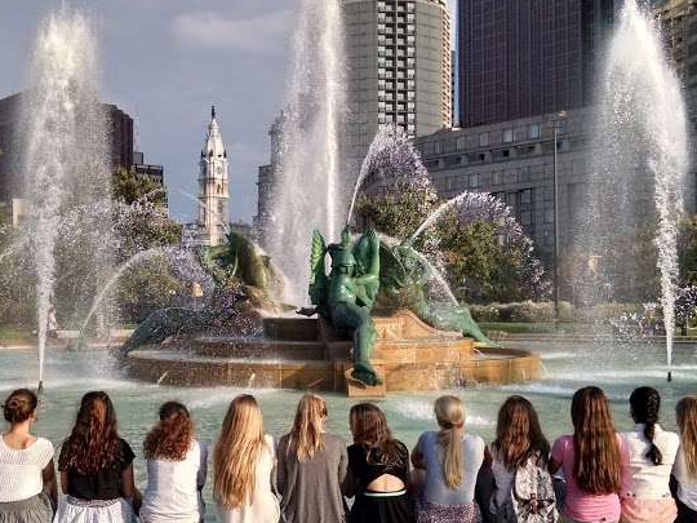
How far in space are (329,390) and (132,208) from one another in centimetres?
3987

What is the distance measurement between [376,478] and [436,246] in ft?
188

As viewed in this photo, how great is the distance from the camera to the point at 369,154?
117 ft

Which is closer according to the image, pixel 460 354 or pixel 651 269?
pixel 460 354

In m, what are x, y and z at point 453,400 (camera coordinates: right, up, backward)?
(0.66, -0.88, -5.64)

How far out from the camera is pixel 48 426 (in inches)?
526

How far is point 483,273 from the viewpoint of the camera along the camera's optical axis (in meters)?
60.7

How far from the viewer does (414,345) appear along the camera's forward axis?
18278 millimetres

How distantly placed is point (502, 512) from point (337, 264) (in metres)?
13.8

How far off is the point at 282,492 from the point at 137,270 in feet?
177

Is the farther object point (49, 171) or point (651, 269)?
point (651, 269)

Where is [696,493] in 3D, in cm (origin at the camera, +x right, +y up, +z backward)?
(216, -145, -568)

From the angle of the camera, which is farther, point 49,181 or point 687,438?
point 49,181

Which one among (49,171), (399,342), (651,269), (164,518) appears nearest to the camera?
(164,518)

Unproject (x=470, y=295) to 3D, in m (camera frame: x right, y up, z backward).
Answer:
(9.31, -2.59, -68.90)

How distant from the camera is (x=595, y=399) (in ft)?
17.9

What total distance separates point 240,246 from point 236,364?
5.12m

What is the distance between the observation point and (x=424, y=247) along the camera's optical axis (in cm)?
5867

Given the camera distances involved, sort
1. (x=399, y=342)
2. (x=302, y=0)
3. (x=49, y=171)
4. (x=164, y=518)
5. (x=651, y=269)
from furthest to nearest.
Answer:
(x=651, y=269)
(x=49, y=171)
(x=302, y=0)
(x=399, y=342)
(x=164, y=518)

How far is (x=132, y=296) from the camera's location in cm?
6016

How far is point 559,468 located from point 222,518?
6.94ft

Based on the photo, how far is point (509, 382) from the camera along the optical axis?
1964 centimetres

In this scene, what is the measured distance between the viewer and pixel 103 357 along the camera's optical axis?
26.8 metres
